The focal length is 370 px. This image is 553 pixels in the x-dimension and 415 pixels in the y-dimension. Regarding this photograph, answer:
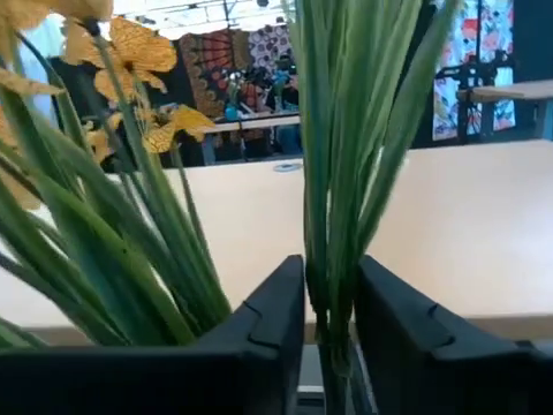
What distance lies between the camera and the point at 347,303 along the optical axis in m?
0.099

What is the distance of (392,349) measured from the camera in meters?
0.076

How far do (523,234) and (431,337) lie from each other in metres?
0.476

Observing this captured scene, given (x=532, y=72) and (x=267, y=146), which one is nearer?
(x=267, y=146)

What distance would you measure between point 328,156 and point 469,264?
371mm

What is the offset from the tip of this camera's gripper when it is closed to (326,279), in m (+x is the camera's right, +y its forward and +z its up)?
(-0.002, -0.010, 0.000)

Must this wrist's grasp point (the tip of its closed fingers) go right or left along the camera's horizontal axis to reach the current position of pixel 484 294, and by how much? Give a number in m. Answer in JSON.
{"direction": "right", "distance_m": 0.183}

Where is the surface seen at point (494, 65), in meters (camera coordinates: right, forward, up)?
(1.962, 3.242, 1.279)

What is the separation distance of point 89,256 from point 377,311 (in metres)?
0.094

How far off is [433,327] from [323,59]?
0.218 ft

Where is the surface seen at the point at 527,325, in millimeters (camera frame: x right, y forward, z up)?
(218, 312, -103)

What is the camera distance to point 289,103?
2783mm

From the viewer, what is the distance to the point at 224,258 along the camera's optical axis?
19.52 inches

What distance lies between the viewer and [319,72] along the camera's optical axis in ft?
0.305

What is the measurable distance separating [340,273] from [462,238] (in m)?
0.426

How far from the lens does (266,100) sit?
9.216ft

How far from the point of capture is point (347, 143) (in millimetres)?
93

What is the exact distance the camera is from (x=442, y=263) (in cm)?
40.7

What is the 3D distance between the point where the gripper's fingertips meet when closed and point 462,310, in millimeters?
277

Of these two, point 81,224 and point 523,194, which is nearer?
point 81,224

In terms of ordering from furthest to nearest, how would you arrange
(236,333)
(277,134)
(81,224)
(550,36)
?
(550,36)
(277,134)
(81,224)
(236,333)

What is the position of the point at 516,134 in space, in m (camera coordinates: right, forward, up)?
(1.901, 2.847, 0.579)

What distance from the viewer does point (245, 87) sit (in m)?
2.836

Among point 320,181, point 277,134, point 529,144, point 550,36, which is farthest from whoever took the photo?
point 550,36

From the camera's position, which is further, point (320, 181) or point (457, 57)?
point (457, 57)

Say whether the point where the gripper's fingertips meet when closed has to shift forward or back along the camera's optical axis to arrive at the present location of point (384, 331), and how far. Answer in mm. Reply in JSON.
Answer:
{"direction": "back", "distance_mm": 28}

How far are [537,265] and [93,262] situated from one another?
42.0 cm
